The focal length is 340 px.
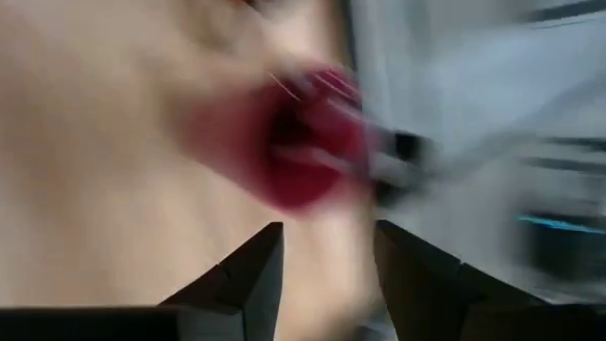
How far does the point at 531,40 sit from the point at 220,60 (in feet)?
8.844

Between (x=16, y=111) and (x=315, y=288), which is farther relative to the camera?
(x=315, y=288)

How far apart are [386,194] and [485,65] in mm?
1988

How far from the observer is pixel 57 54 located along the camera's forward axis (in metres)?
0.202

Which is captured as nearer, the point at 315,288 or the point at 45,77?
the point at 45,77

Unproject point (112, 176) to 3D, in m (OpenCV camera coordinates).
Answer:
(-0.130, 0.004, 0.228)

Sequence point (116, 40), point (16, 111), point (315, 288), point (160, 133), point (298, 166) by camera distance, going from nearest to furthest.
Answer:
point (298, 166), point (16, 111), point (116, 40), point (160, 133), point (315, 288)

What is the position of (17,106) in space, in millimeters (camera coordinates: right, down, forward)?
(-167, -37, 194)

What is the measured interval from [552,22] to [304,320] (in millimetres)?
2905

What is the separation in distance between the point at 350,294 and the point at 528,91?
259.0cm

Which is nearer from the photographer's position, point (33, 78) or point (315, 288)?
point (33, 78)

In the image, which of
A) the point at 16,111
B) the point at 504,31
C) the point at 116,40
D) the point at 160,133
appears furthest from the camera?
the point at 504,31

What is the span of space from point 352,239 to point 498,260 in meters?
2.316

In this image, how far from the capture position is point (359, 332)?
389 millimetres

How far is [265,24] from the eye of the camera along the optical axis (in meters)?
0.273

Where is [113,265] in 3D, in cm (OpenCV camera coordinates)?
(-13.4, 6.7, 23.5)

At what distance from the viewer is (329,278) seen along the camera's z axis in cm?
35.9

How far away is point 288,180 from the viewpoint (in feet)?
0.550

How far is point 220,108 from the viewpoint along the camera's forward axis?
0.858ft

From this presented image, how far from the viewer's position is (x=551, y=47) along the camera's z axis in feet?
8.025

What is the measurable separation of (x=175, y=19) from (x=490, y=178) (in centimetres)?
222.2

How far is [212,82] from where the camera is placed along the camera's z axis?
259 millimetres

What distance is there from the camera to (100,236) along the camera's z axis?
0.228 meters
